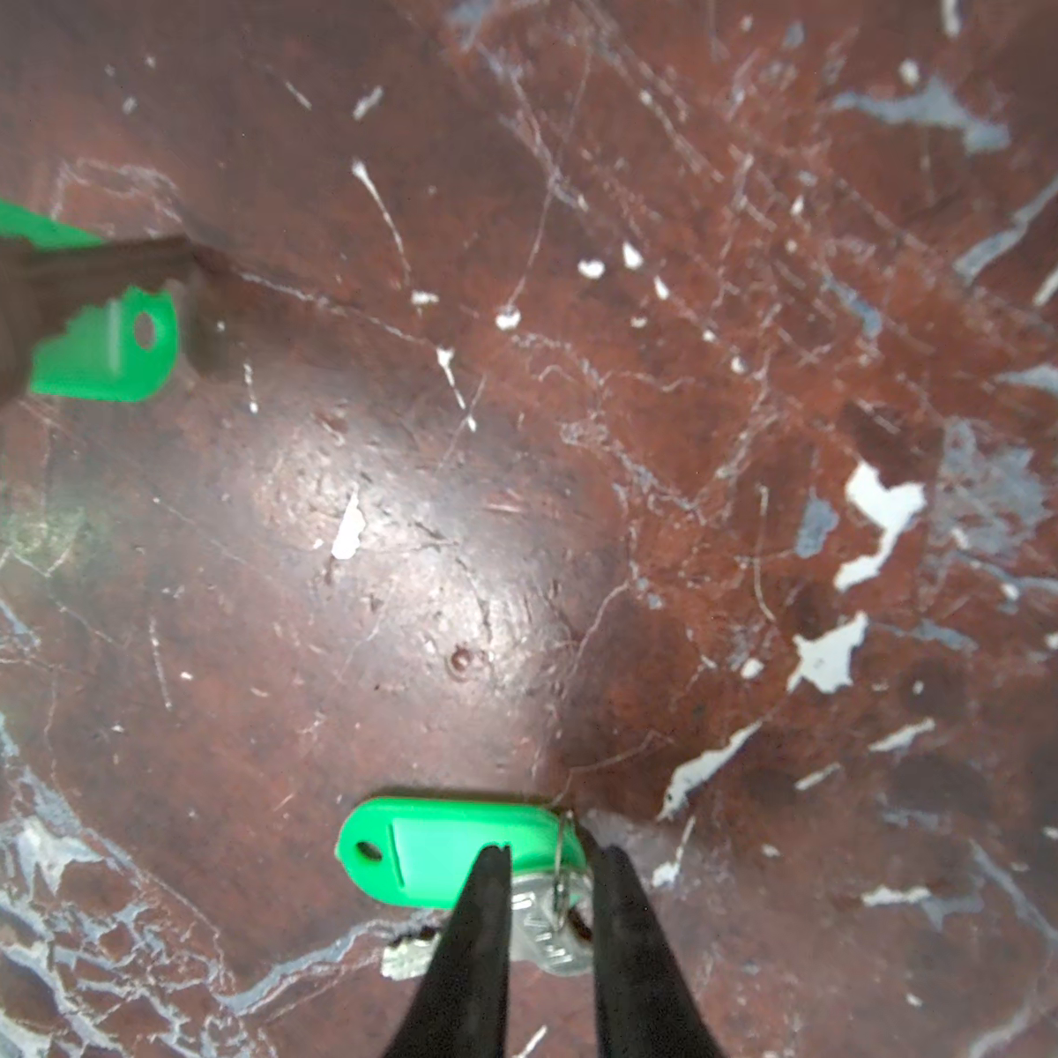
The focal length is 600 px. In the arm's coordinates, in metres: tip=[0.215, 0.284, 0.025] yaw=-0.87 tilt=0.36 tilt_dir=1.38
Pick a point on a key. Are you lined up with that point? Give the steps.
Key: at (548, 930)
Where the gripper would land: (556, 811)
Gap right in the picture ~ -0.001 m
Gap up in the picture ~ -0.021 m
Picture right, in the arm's axes = (cos(yaw), sin(yaw)) = (cos(-0.87), sin(-0.87)) = (0.645, -0.764)
Picture up, in the arm's axes = (-sin(yaw), cos(yaw)) = (0.764, 0.645)
Move = gap right * picture right + gap up * picture up = -0.001 * (0.645, -0.764) + (-0.021) * (0.764, 0.645) = (-0.017, -0.013) m
Target = tip + move = (0.215, 0.284) + (-0.017, -0.013) = (0.198, 0.271) m
Distance to move = sqrt((-0.017)**2 + (-0.013)**2) = 0.021 m
Lined up (within 0.02 m)? 0.021 >= 0.02, so no
